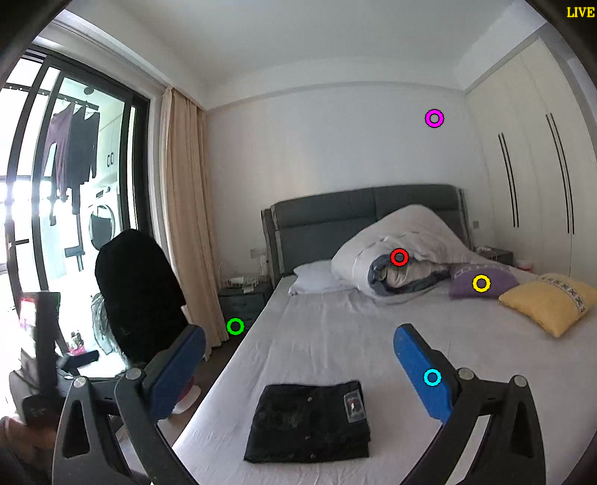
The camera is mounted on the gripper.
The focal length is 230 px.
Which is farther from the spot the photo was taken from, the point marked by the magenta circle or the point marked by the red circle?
point marked by the magenta circle
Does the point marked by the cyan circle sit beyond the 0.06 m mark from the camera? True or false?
True.
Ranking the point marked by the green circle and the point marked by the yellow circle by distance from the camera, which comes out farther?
point marked by the green circle
